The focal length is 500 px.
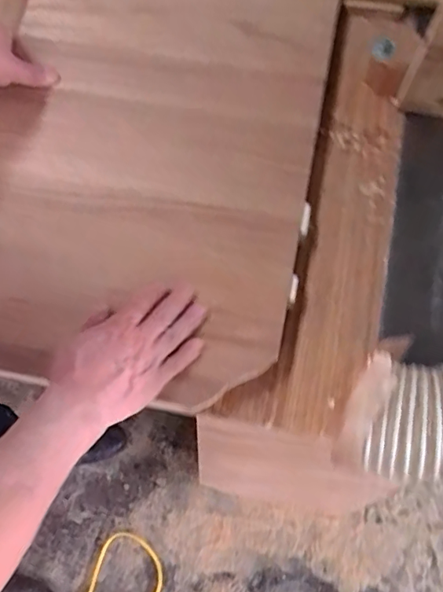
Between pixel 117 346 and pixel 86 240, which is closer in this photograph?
pixel 117 346

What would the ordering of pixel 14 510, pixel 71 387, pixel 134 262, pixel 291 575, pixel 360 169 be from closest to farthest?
pixel 14 510, pixel 71 387, pixel 134 262, pixel 360 169, pixel 291 575

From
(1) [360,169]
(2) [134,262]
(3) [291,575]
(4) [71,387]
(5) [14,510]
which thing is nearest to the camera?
(5) [14,510]

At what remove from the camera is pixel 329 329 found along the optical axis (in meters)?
0.562

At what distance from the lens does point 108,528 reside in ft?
3.800

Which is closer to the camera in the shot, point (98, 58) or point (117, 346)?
point (117, 346)

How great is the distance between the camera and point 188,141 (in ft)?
1.984

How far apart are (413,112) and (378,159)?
0.087 meters

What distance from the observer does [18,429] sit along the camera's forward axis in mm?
362

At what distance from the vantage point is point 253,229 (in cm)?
55.3

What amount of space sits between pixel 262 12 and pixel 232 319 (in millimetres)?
385

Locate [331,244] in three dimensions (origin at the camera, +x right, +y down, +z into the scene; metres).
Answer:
(0.127, -0.056, 0.600)

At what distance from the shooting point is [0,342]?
19.89 inches

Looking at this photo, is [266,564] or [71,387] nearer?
[71,387]

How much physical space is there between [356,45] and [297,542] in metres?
1.031

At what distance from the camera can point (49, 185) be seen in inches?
22.39

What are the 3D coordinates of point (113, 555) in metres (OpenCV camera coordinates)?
(-0.266, 0.639, 1.146)

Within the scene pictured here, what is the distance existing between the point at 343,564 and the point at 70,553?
0.669 m

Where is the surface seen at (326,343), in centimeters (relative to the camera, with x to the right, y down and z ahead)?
(11.7, 5.5, 55.8)

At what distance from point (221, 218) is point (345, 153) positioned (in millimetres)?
182

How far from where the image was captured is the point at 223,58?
2.113ft

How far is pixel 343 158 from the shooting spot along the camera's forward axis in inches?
24.58

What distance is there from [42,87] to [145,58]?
5.08 inches
